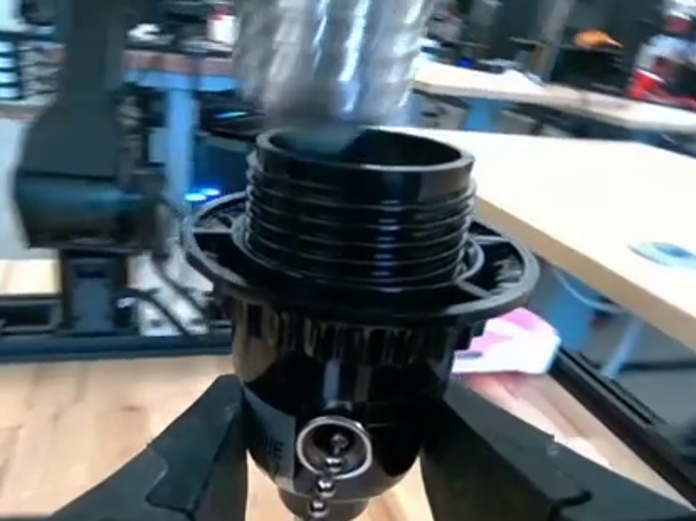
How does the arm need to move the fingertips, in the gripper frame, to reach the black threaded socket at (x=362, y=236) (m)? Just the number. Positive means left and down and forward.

(0.000, -0.038, -0.023)

